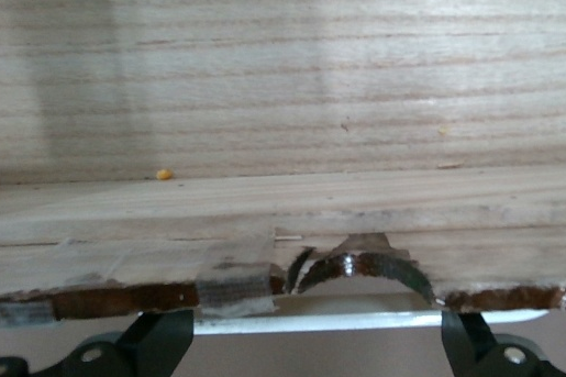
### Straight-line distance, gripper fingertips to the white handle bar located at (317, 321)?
0.9cm

